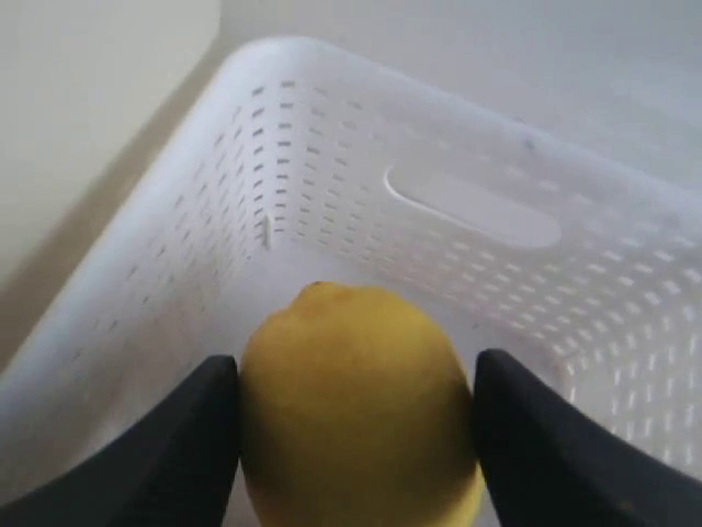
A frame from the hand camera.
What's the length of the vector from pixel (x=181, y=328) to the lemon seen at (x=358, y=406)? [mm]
88

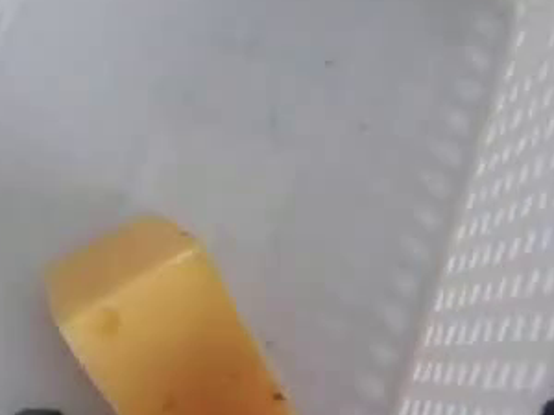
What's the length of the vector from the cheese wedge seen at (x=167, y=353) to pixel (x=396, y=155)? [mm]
88

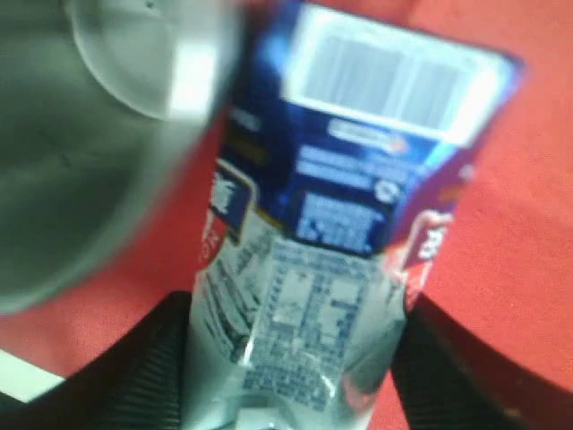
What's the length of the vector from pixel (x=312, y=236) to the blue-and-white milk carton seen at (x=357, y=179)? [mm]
14

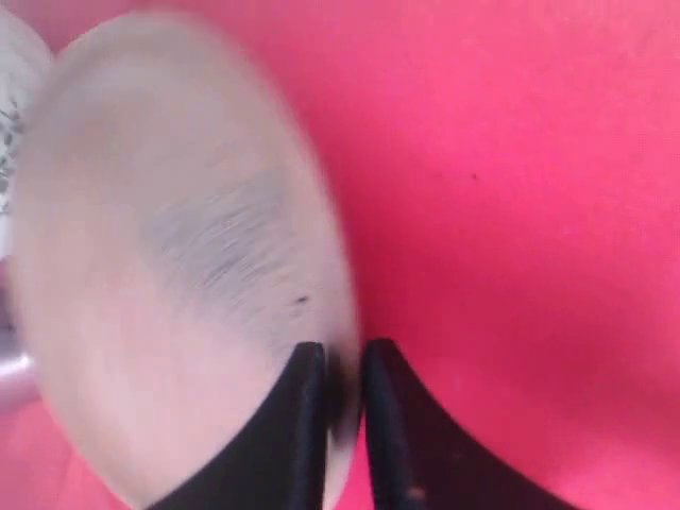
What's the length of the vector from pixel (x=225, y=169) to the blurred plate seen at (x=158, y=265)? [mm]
39

